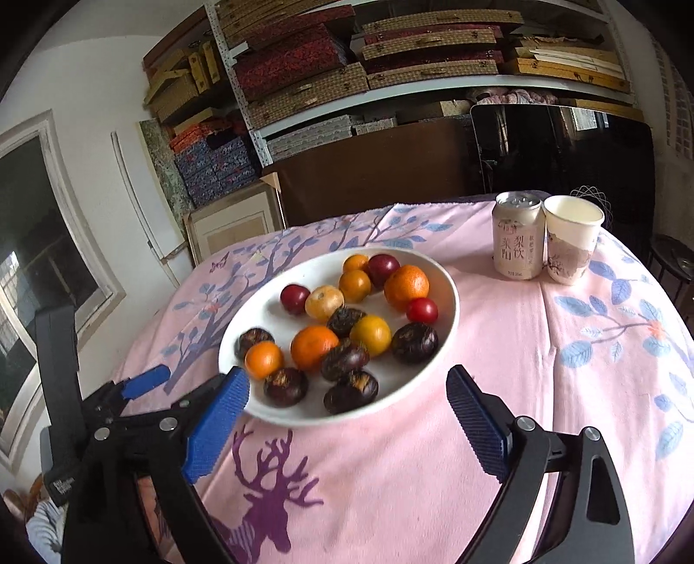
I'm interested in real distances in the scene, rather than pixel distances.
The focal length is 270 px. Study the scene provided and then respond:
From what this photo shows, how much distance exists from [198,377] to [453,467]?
0.990ft

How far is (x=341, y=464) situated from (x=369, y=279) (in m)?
0.205

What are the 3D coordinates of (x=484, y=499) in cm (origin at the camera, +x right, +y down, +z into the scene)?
(8.8, 13.2, 11.8)

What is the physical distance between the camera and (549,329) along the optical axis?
7.89 inches

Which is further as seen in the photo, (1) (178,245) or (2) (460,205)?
(1) (178,245)

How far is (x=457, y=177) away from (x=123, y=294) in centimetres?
161.6

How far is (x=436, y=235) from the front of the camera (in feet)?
1.297

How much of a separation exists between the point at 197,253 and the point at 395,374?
4.817 feet

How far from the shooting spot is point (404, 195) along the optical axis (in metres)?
1.024

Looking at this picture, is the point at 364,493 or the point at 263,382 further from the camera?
the point at 263,382

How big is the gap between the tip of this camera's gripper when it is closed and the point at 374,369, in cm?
10.8

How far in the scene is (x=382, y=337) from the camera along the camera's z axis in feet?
0.736

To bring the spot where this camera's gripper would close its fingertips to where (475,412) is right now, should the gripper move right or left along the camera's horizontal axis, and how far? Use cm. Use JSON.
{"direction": "right", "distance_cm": 4.4}

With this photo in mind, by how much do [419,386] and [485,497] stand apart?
0.361 feet

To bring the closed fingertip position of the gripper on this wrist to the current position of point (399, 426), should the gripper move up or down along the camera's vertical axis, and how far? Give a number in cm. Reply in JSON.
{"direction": "down", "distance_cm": 6.4}

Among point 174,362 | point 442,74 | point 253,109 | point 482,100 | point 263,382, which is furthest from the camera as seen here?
point 253,109

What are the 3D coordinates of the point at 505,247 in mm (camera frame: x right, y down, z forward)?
(172, -53, 256)

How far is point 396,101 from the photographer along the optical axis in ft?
3.064

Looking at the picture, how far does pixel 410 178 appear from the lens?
979 millimetres

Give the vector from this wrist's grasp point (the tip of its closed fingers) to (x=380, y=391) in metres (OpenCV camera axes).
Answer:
(0.025, 0.042, 0.079)

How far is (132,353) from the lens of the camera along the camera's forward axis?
36.6cm

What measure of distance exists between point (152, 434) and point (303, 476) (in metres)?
0.149

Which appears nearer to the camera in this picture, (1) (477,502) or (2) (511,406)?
(1) (477,502)

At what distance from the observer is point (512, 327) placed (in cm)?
22.1

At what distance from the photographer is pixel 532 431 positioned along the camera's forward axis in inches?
2.40

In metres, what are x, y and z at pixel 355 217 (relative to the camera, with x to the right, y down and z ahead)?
(0.013, -0.166, 0.548)

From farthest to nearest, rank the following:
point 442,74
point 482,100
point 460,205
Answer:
point 482,100 > point 442,74 > point 460,205
